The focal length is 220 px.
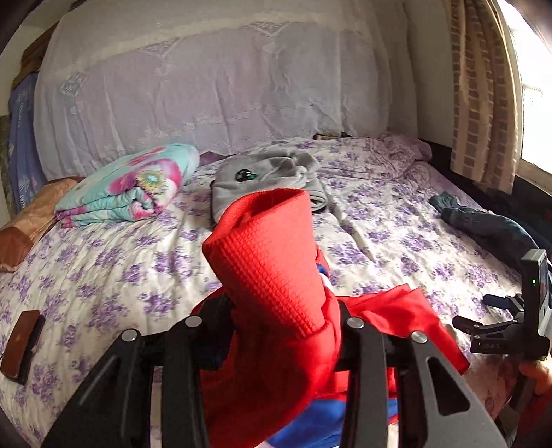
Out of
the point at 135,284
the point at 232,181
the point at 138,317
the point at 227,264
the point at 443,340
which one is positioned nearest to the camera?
the point at 227,264

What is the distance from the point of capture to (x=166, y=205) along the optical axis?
1.676 feet

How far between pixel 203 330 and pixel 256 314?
0.077ft

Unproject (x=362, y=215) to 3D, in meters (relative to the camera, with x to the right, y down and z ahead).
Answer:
(0.205, -0.022, 0.490)

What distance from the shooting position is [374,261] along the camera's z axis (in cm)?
34.2

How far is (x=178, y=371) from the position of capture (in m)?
0.050

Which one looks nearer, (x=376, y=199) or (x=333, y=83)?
(x=376, y=199)

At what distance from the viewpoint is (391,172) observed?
73.1cm

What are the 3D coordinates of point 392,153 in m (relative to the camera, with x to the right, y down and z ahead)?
(0.483, -0.294, 0.779)

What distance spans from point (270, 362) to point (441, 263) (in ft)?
1.294

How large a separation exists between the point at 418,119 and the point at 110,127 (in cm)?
142.6

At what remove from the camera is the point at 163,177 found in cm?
51.7

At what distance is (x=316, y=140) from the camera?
0.785 m

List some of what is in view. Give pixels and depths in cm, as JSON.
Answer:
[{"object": "red pants", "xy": [272, 265], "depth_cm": 6.6}]

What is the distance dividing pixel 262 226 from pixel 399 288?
0.258 meters

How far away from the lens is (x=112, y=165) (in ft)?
2.091

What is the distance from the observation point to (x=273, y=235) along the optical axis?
0.223 ft

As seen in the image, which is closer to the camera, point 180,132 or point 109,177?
point 109,177
